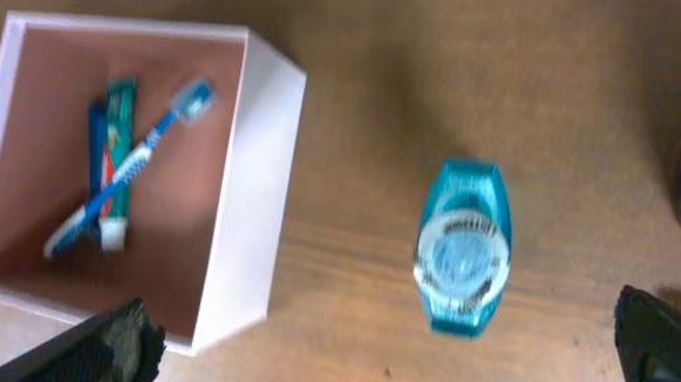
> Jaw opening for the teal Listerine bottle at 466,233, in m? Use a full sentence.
The teal Listerine bottle at 466,233 measures 0.029 meters across.
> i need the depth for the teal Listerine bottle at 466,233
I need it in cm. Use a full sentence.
In camera coordinates, the teal Listerine bottle at 466,233 has a depth of 14.2 centimeters.
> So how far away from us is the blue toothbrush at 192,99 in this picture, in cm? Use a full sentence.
From the lens, the blue toothbrush at 192,99 is about 35.9 centimeters away.
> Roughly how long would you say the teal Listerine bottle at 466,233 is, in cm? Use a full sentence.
Physically, the teal Listerine bottle at 466,233 is about 7.1 centimeters in length.
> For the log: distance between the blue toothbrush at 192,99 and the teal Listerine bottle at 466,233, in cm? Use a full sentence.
The actual distance between the blue toothbrush at 192,99 and the teal Listerine bottle at 466,233 is close to 28.5 centimeters.
